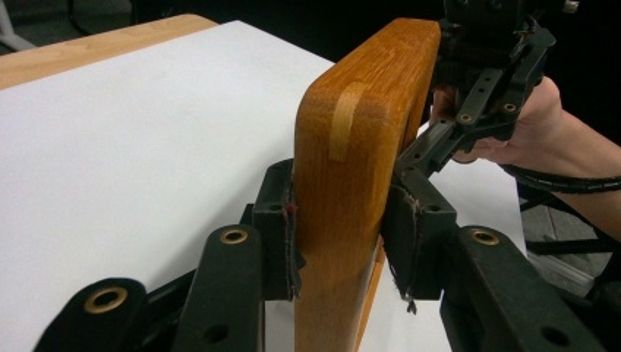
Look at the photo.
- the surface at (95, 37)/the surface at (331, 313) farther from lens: The surface at (95, 37)
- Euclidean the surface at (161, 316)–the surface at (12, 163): 10.3 in
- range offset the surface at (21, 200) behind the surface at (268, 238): 5.5 in
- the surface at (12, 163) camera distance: 9.2 in
